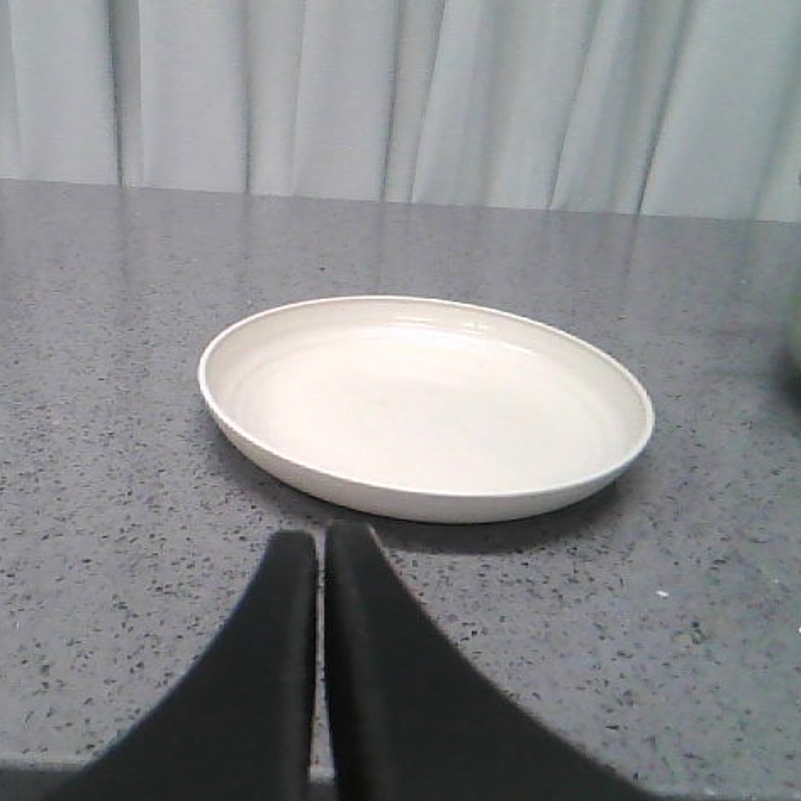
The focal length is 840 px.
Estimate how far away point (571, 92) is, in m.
0.762
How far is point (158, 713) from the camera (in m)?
0.073
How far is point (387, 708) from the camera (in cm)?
7.3
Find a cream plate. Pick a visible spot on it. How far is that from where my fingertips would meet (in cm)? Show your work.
Where the fingertips would meet: at (319, 578), depth ≈ 12.0 cm
Cream plate: at (428, 403), depth ≈ 39.7 cm
Ahead = object depth - fingertip depth = 39.7 - 12.0 = 27.7 cm
Right of the fingertips ≈ 5.2 cm
Down from the fingertips ≈ -1.4 cm
Total distance = √(ahead² + right² + down²) = √(27.7² + 5.2² + (-1.4)²) = 28.2 cm
